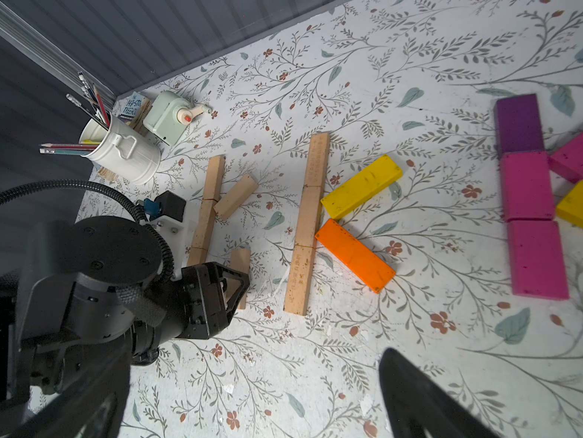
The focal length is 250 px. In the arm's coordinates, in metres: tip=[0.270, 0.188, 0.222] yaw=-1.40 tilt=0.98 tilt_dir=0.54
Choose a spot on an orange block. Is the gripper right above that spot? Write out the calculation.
Orange block: at (355, 255)
Spot straight below the gripper: (352, 349)
Gap right in the picture ~ 0.019 m
Gap up in the picture ~ 0.088 m
Picture right, in the arm's axes = (cos(yaw), sin(yaw)) = (cos(-1.40), sin(-1.40)) = (0.170, -0.985)
Picture up, in the arm's axes = (-sin(yaw), cos(yaw)) = (0.985, 0.170)
Move = gap right * picture right + gap up * picture up = 0.019 * (0.170, -0.985) + 0.088 * (0.985, 0.170) = (0.090, -0.004) m
New position = tip + move = (0.270, 0.188) + (0.090, -0.004) = (0.360, 0.184) m
Length of the move = sqrt(0.090**2 + (-0.004)**2) = 0.090 m
Lined up (within 0.02 m)? 0.090 >= 0.02, so no
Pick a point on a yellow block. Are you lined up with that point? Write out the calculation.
Yellow block: at (361, 186)
Spot straight below the gripper: (352, 349)
Gap right in the picture ~ 0.037 m
Gap up in the picture ~ 0.165 m
Picture right, in the arm's axes = (cos(yaw), sin(yaw)) = (cos(-1.40), sin(-1.40)) = (0.170, -0.985)
Picture up, in the arm's axes = (-sin(yaw), cos(yaw)) = (0.985, 0.170)
Move = gap right * picture right + gap up * picture up = 0.037 * (0.170, -0.985) + 0.165 * (0.985, 0.170) = (0.169, -0.008) m
New position = tip + move = (0.270, 0.188) + (0.169, -0.008) = (0.439, 0.180) m
Length of the move = sqrt(0.169**2 + (-0.008)**2) = 0.169 m
Lined up (within 0.02 m)? 0.169 >= 0.02, so no
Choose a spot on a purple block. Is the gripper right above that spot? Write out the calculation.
Purple block: at (518, 122)
Spot straight below the gripper: (352, 349)
Gap right in the picture ~ 0.185 m
Gap up in the picture ~ 0.190 m
Picture right, in the arm's axes = (cos(yaw), sin(yaw)) = (cos(-1.40), sin(-1.40)) = (0.170, -0.985)
Picture up, in the arm's axes = (-sin(yaw), cos(yaw)) = (0.985, 0.170)
Move = gap right * picture right + gap up * picture up = 0.185 * (0.170, -0.985) + 0.190 * (0.985, 0.170) = (0.219, -0.150) m
New position = tip + move = (0.270, 0.188) + (0.219, -0.150) = (0.489, 0.038) m
Length of the move = sqrt(0.219**2 + (-0.150)**2) = 0.265 m
Lined up (within 0.02 m)? 0.265 >= 0.02, so no
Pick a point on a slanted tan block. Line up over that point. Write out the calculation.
Slanted tan block: at (235, 197)
Spot straight below the gripper: (352, 349)
Gap right in the picture ~ -0.143 m
Gap up in the picture ~ 0.195 m
Picture right, in the arm's axes = (cos(yaw), sin(yaw)) = (cos(-1.40), sin(-1.40)) = (0.170, -0.985)
Picture up, in the arm's axes = (-sin(yaw), cos(yaw)) = (0.985, 0.170)
Move = gap right * picture right + gap up * picture up = -0.143 * (0.170, -0.985) + 0.195 * (0.985, 0.170) = (0.168, 0.174) m
New position = tip + move = (0.270, 0.188) + (0.168, 0.174) = (0.438, 0.362) m
Length of the move = sqrt(0.168**2 + 0.174**2) = 0.242 m
Lined up to begin with (within 0.02 m)? 0.242 >= 0.02, so no
